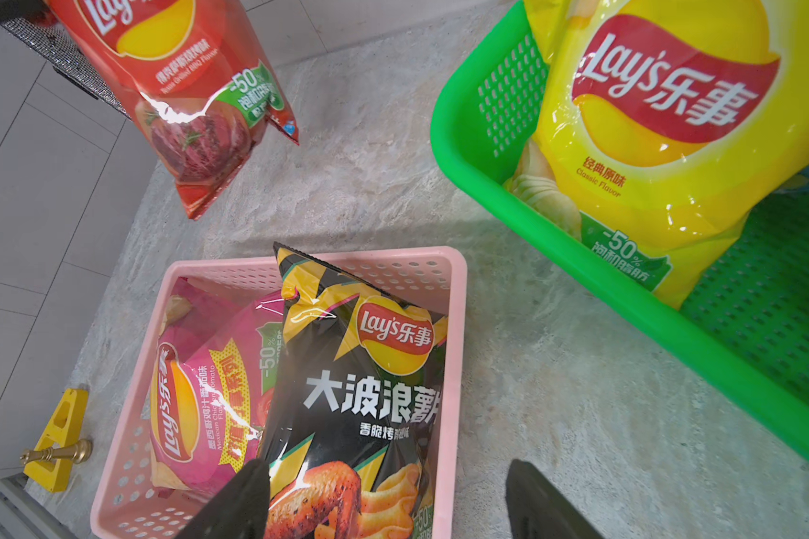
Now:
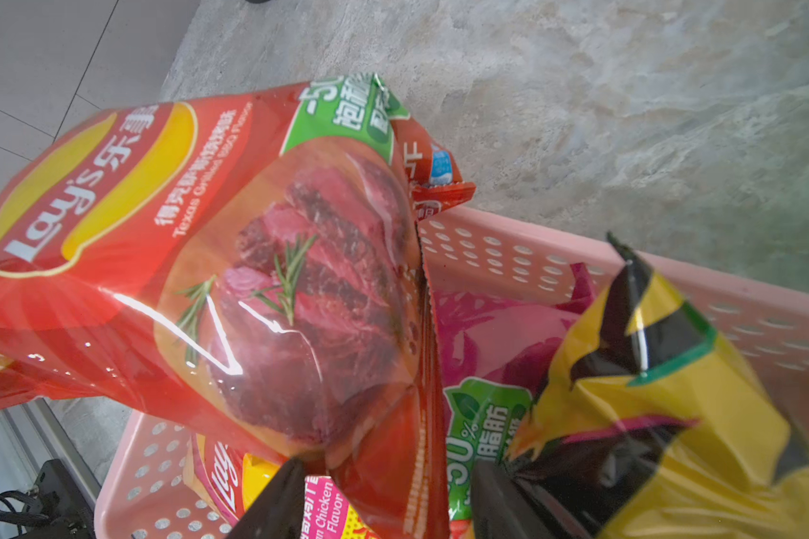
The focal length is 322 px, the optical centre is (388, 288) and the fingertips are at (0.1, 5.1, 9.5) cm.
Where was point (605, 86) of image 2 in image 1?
[369, 181]
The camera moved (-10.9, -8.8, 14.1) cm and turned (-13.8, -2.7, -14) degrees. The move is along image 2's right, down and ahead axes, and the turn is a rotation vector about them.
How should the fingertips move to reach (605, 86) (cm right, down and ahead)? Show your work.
Match in image 1: (369, 181)
Lens distortion: small
With the camera's turn undone = (369, 181) rotated by (13.8, 2.7, 14) degrees = (423, 86)
Disparity in x = 423 − 605 = -182 px
Pixels from centre = 423 − 388 = 35 px
Depth = (focal length × move right − pixels from centre × move ahead) / disparity = (322 × (-10.9) − 35 × 14.1) / (-182) = (-3509.8 − 493.5) / (-182) = -4003.3 / (-182) = 22.0 cm
Right of the camera ≈ 14.9 cm
Down from the camera ≈ -12.9 cm
Offset = (right, down, depth) − fingertips = (14.9, -12.9, 22.0) − (0.1, 5.1, 9.5) = (14.8, -18.0, 12.5) cm
Between the fingers? no
